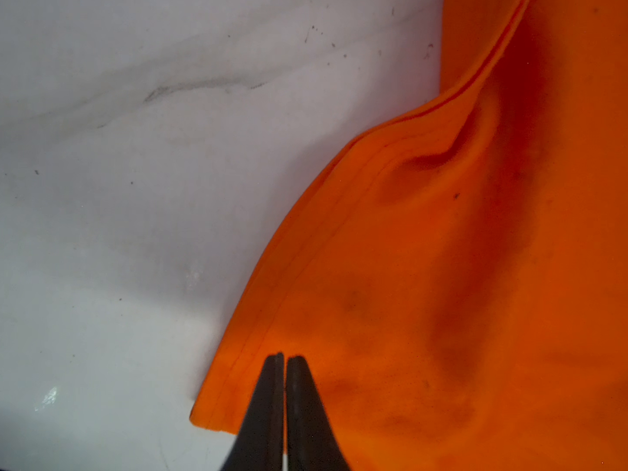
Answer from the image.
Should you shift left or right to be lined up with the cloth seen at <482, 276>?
right

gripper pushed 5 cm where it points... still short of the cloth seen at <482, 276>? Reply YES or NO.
NO

